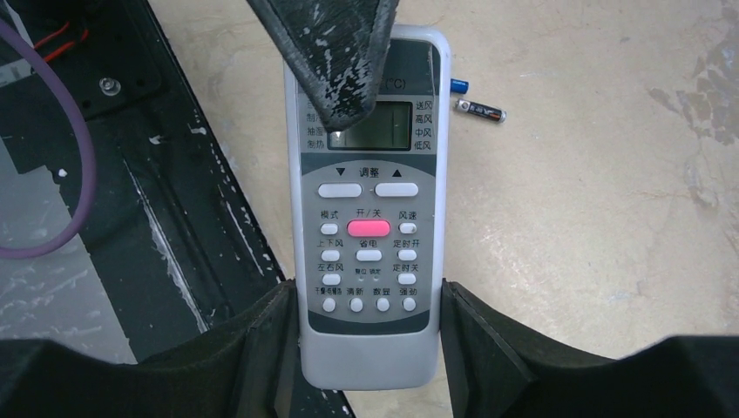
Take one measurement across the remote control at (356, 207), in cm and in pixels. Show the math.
Actual size ~ 5.1 cm
Endpoints: (292, 207), (444, 207)
Apparent size = 444 - 292 = 152 px
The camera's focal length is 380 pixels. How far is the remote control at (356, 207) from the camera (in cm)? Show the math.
Depth = focal length * actual size / apparent size = 380 * 5.1 / 152 = 12.7 cm
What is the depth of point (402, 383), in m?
0.144
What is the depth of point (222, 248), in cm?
27.9
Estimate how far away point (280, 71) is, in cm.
30.5
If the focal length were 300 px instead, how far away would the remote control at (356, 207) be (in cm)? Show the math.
Depth = focal length * actual size / apparent size = 300 * 5.1 / 152 = 10.1 cm
